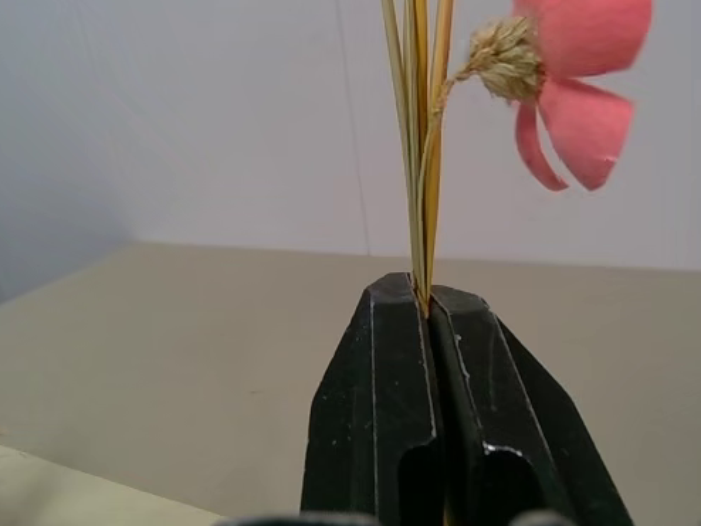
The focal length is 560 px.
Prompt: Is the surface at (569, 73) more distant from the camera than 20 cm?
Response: no

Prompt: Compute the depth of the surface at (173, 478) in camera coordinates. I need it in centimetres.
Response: 38.8 cm

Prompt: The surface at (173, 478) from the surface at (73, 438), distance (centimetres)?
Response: 11.3 cm

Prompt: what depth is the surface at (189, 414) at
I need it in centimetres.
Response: 45.6 cm

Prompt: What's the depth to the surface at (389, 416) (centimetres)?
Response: 6.2 cm

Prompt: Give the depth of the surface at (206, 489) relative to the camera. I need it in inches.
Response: 14.7 in

